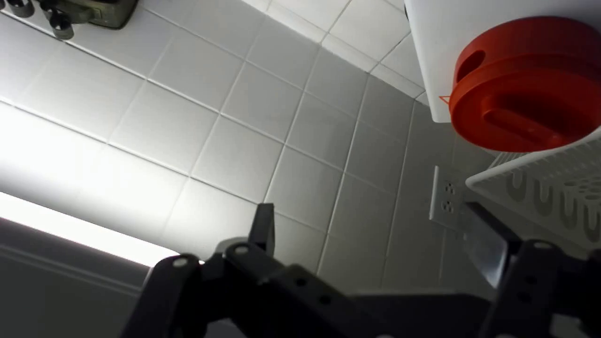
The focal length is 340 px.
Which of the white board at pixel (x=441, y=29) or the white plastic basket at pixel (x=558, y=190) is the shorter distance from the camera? The white board
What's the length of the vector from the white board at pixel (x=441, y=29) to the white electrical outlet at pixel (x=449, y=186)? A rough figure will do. 39 cm
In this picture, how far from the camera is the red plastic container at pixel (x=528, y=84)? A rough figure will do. 26 cm
